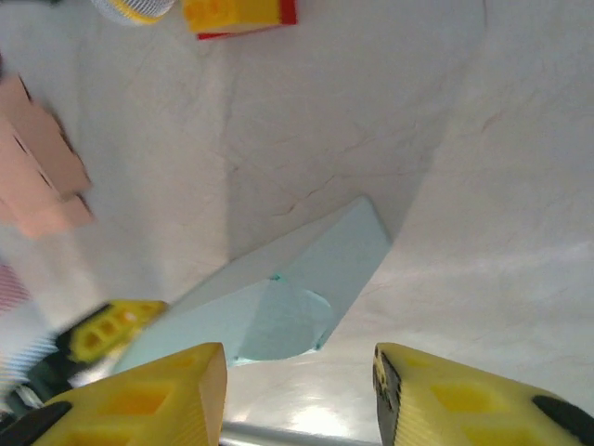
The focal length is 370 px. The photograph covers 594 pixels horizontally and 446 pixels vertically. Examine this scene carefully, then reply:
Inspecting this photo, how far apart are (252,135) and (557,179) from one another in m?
0.18

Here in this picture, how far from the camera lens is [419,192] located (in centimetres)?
21.6

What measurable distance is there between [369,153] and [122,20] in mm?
181

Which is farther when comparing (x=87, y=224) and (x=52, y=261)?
(x=52, y=261)

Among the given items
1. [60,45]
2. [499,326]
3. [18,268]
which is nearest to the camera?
[499,326]

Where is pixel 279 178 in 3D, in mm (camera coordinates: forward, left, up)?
(265, 9, 33)

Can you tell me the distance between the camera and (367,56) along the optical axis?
0.20m

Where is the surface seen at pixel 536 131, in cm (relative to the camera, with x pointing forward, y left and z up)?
(17.4, -11.8, 4.5)

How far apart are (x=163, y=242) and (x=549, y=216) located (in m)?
0.33

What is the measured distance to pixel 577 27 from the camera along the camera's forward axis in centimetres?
15.2

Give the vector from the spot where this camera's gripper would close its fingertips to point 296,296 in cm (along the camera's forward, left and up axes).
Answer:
(6.1, 0.0, 0.5)

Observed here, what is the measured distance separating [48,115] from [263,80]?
27.2cm

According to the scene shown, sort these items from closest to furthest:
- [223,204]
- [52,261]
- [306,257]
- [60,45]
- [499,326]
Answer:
[306,257] < [499,326] < [223,204] < [60,45] < [52,261]

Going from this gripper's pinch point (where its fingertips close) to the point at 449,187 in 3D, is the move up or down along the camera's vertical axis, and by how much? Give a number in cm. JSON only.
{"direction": "up", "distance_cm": 5.6}

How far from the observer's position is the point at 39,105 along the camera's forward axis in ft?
1.25

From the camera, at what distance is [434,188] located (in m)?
0.21

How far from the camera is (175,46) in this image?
264 millimetres

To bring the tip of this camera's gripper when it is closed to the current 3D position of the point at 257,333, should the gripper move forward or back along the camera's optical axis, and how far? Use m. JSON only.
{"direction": "forward", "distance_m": 0.049}

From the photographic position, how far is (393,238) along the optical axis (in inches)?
9.35

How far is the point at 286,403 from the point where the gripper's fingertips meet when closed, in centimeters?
32.6

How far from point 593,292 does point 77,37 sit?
1.373ft

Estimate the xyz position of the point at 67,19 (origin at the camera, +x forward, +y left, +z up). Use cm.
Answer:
(31.2, 19.5, 17.7)

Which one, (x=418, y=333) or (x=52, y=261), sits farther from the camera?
(x=52, y=261)

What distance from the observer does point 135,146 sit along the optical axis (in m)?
0.34

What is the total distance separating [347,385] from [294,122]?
0.23 meters

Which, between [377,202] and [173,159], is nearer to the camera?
[377,202]

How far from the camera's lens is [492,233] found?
0.669 ft
